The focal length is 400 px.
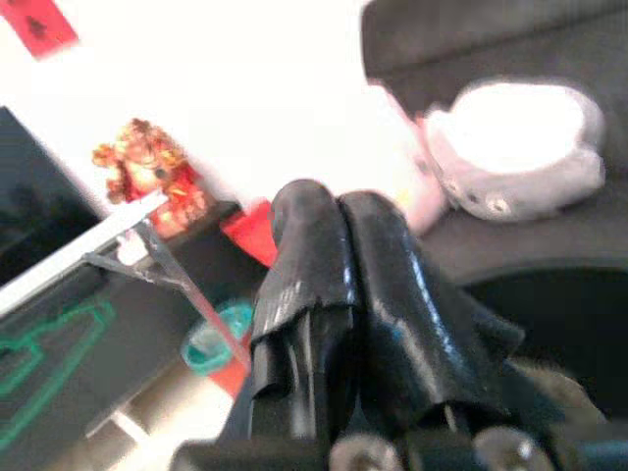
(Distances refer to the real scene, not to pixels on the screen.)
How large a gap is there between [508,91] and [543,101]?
0.07m

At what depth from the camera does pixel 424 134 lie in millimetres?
893

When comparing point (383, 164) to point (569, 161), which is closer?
point (569, 161)

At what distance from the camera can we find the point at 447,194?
0.87 metres

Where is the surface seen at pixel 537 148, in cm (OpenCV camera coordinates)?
(39.1, -14.1, 68.8)

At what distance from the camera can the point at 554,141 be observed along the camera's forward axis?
671mm

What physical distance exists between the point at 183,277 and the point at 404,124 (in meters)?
0.59

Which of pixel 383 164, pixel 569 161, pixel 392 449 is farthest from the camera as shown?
pixel 383 164

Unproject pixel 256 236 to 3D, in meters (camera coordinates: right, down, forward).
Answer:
(-0.143, 0.019, 1.003)

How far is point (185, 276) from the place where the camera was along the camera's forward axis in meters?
0.72

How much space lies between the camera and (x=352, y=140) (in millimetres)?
880

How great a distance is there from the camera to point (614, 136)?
2.478 ft

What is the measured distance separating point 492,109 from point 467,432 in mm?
809

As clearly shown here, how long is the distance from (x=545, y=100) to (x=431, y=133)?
226 millimetres

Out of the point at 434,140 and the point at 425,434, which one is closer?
the point at 425,434

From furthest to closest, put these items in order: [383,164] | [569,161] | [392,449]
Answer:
[383,164] → [569,161] → [392,449]

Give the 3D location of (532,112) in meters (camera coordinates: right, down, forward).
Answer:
(0.389, -0.208, 0.702)

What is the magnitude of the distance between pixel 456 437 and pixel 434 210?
0.83 m

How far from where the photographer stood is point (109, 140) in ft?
4.68

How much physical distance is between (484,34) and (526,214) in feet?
1.50

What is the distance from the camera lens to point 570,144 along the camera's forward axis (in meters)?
0.66

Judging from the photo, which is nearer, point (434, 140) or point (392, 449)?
point (392, 449)

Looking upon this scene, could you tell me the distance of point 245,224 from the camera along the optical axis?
3.269 ft
